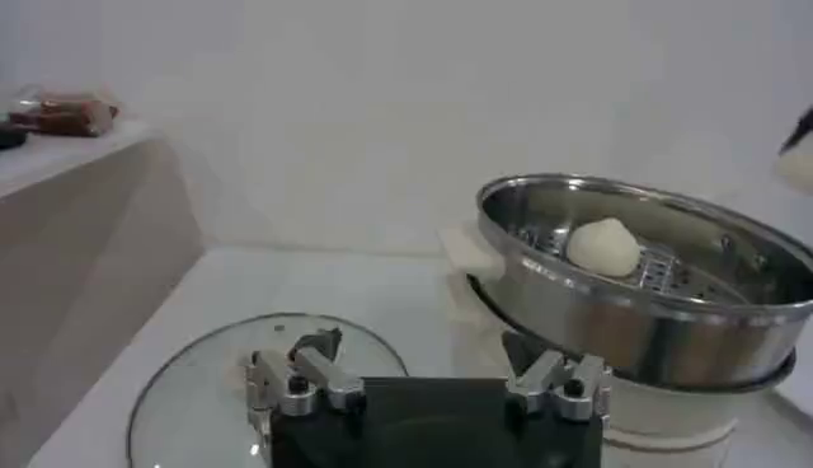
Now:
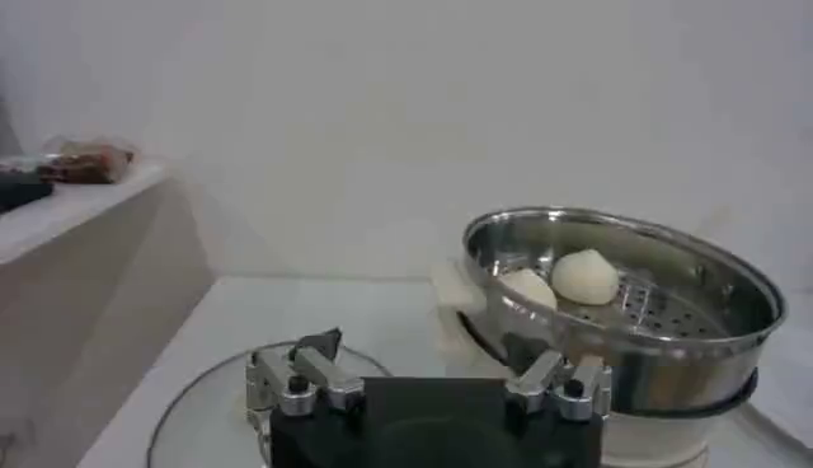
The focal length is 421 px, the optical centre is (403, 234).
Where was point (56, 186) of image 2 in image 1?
[29, 136]
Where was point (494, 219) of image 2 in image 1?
[510, 184]
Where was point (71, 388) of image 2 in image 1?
[53, 360]
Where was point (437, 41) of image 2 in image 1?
out of view
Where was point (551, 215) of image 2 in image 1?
[571, 184]
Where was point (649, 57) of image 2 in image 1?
[675, 20]
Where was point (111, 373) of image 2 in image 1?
[95, 345]
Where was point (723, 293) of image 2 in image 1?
[753, 266]
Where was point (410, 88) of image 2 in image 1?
[419, 46]
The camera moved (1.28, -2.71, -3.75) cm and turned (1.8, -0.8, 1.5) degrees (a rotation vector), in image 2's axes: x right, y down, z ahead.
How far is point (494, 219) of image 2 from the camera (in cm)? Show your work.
Same point in image 1: (510, 184)
Lens distortion: small
Without the rotation = (510, 184) rotated by (-1.8, 0.8, -1.5) degrees = (515, 194)
Disparity in y = 194 - 219 = -25 px
Pixels from centre = 194 - 234 = -40 px
Depth = (focal length · move down - pixels from centre · move ahead) / disparity = (421 · (-2.71) - (-40) · (-3.75)) / (-25) = (-1140.91 - 150) / (-25) = -1290.91 / (-25) = 51.6 cm
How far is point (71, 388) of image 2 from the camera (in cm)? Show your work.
Same point in image 1: (53, 360)
Lens distortion: small
Without the rotation = (53, 360) rotated by (-1.8, 0.8, -1.5) degrees = (63, 382)
Disparity in x = 63 - 71 = -8 px, too small to triangulate
Estimated depth ≈ 91.4 cm
